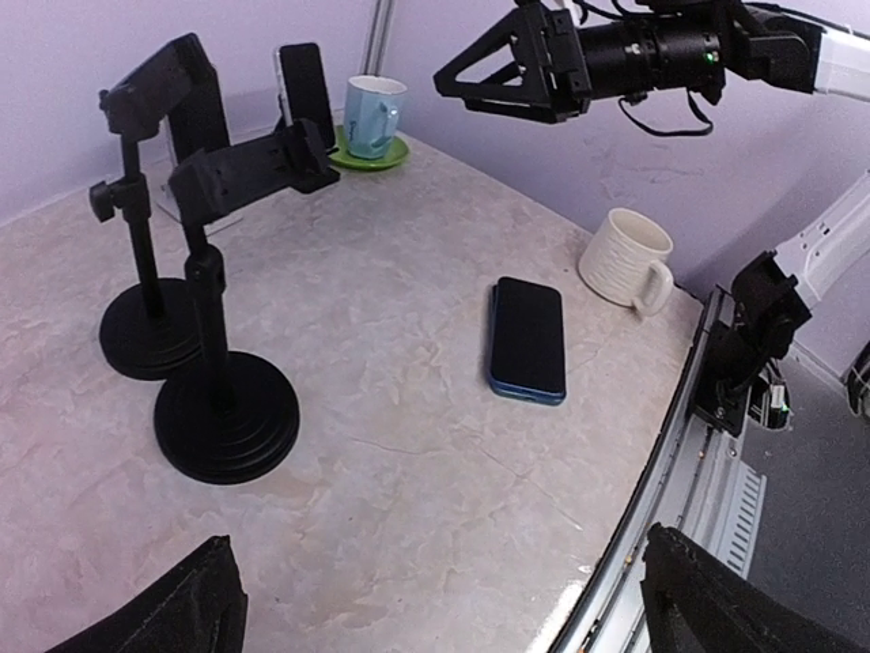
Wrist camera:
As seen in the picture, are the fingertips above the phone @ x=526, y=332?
No.
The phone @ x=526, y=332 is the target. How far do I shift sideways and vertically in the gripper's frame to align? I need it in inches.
Right by 3.4 inches and down by 4.6 inches.
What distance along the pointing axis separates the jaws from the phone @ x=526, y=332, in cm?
34.3 centimeters.
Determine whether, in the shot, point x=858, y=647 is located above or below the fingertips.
Below.
